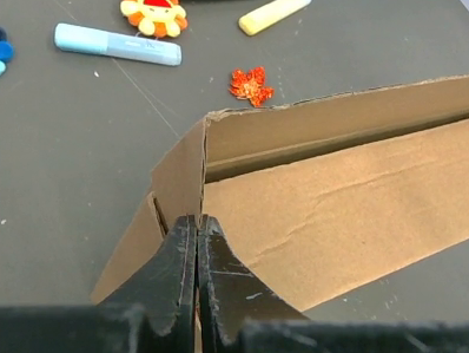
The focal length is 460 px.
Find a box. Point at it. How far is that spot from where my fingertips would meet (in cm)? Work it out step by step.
Where the fingertips would meet: at (198, 229), depth ≈ 14.9 cm
Box: at (332, 191), depth ≈ 20.9 cm
Ahead = object depth − fingertip depth = 20.9 − 14.9 = 6.0 cm
Right of the fingertips ≈ 6.1 cm
Down from the fingertips ≈ -0.9 cm
Total distance = √(ahead² + right² + down²) = √(6.0² + 6.1² + (-0.9)²) = 8.6 cm
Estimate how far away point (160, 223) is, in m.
0.166
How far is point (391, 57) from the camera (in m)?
0.569
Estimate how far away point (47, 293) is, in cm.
32.0
